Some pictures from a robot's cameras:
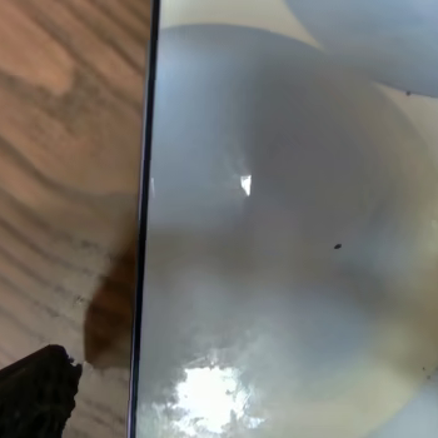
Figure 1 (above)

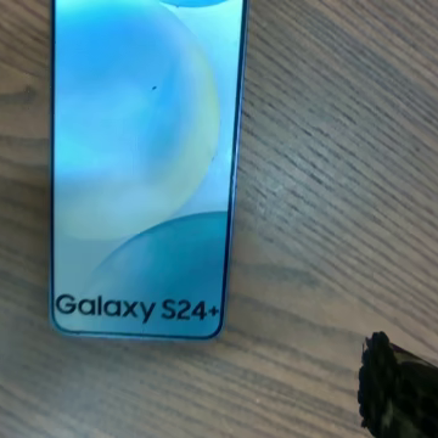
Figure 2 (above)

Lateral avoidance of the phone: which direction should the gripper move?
right

